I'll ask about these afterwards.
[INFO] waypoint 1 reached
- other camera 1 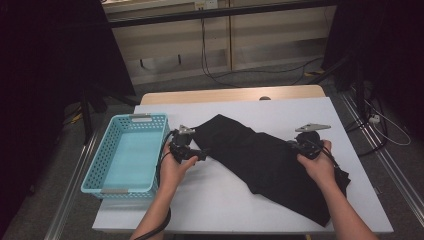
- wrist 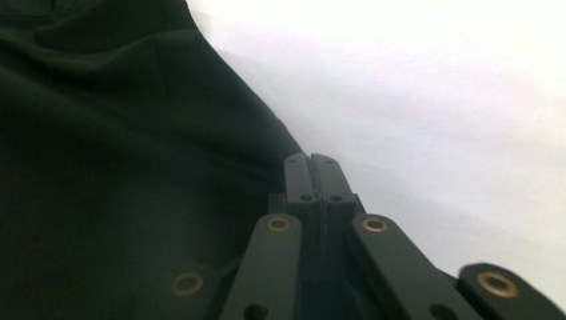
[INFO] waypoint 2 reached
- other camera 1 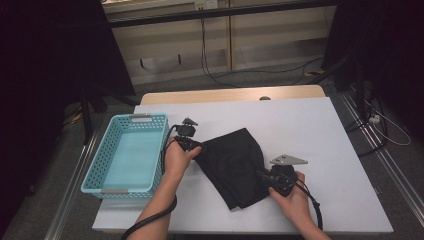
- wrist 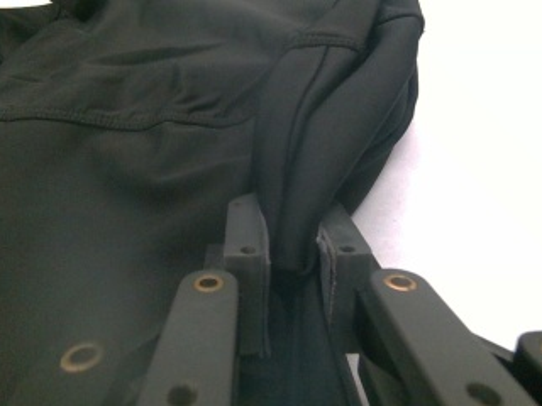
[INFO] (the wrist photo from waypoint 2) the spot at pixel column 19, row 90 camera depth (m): 0.196
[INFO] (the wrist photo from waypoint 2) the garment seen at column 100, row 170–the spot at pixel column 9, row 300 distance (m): 0.063
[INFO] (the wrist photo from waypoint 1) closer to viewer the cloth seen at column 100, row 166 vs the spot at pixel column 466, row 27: cloth seen at column 100, row 166
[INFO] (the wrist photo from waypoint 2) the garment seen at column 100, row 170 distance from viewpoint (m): 0.159
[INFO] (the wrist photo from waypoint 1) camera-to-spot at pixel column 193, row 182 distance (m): 0.124
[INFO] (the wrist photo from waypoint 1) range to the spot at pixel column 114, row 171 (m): 0.129
